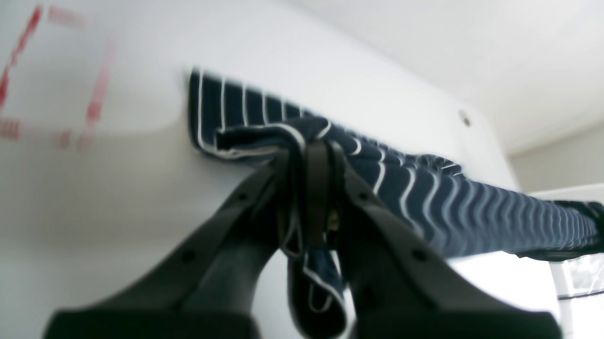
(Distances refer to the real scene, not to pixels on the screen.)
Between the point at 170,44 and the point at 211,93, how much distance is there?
9.2cm

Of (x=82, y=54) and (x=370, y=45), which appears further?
(x=370, y=45)

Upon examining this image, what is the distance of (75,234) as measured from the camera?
208 millimetres

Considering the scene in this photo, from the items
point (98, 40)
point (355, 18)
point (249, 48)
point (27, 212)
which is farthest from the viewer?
point (355, 18)

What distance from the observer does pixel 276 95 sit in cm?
38.6

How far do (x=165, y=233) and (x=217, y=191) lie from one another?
2.61 inches

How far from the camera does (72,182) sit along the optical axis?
22.0 cm

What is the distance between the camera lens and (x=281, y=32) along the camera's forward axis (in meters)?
0.452

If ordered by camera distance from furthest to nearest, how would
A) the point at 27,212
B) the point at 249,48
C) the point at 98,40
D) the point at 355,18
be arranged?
the point at 355,18
the point at 249,48
the point at 98,40
the point at 27,212

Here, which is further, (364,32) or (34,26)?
(364,32)

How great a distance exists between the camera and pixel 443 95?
739 millimetres

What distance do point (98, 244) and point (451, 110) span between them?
2.676ft

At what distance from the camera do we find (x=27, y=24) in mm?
247

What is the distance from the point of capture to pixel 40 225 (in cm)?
19.9

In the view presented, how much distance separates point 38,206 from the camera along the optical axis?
0.202 meters

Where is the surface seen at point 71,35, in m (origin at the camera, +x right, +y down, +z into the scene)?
(-0.249, -0.145, 0.266)

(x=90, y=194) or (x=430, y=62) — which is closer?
(x=90, y=194)

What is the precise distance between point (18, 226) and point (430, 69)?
2.742ft

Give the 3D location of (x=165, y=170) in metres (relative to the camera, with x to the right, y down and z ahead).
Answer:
(-0.146, -0.002, 0.265)

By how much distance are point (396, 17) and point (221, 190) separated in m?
0.548

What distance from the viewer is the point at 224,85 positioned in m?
0.321

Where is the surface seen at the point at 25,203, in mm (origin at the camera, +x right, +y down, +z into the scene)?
(-223, 25, 199)

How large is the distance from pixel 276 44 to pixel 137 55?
0.704 ft
